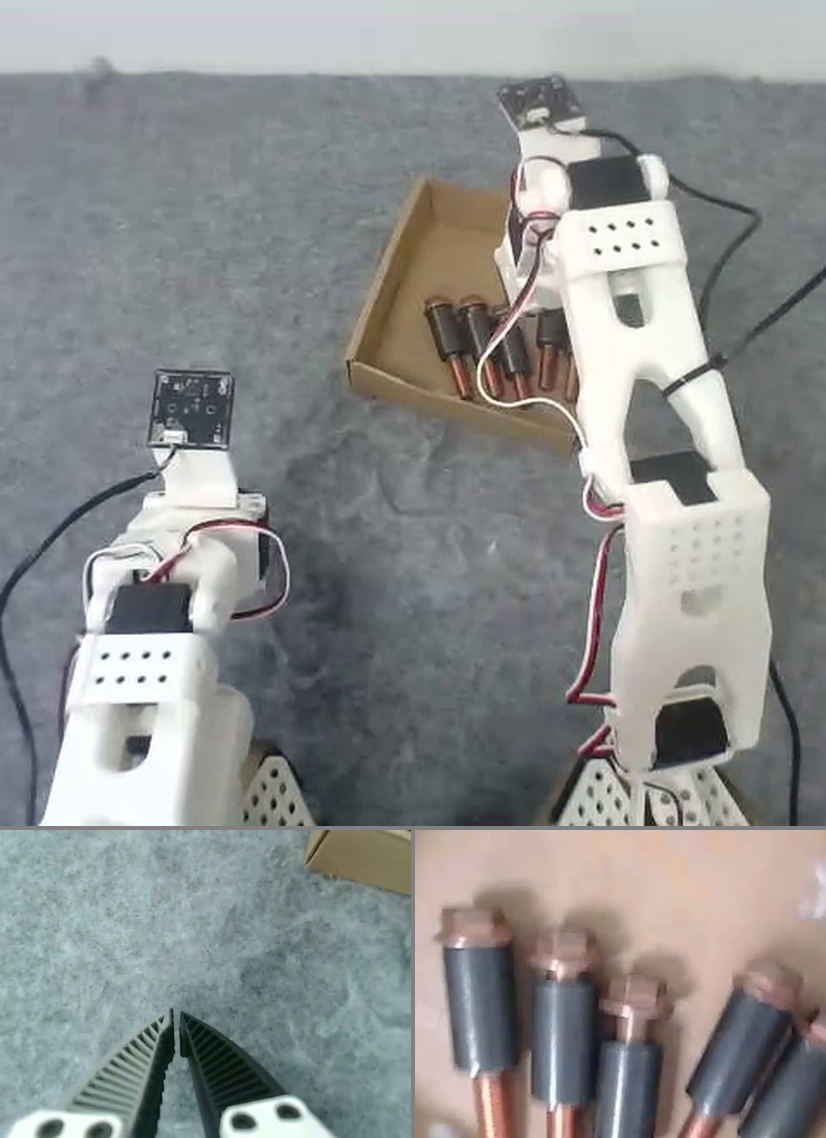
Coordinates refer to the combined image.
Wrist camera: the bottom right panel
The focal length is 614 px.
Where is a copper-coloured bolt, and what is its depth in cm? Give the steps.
Position in the image: (496, 1122)
Edges: (453, 1038), (515, 1034)
Size in the image = √((515 − 453)² + (1038 − 1034)²) = 62 px
Actual size ≈ 1.7 cm
Depth = focal length × actual size / size in the image = 614 × 1.7 / 62 = 16.8 cm
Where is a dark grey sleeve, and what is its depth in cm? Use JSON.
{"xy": [477, 1012], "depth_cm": 16.5}
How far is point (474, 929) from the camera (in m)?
0.161
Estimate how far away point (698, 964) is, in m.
0.178
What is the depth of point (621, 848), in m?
0.173
